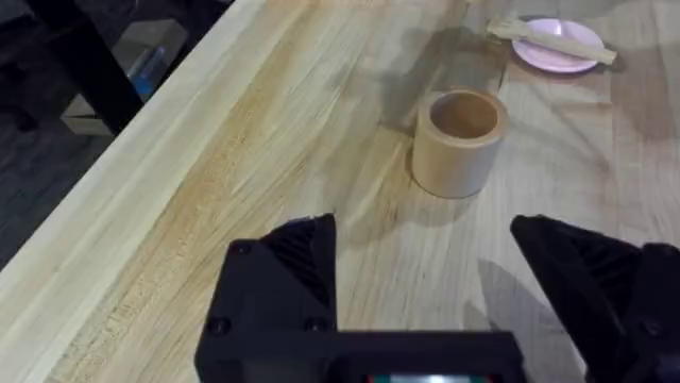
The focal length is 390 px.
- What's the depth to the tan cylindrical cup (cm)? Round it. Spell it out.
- twenty-eight centimetres
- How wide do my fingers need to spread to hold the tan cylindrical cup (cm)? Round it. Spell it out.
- five centimetres
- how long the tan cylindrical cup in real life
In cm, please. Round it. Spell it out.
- eight centimetres
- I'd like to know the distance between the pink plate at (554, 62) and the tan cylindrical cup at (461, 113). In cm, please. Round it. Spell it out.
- fourteen centimetres
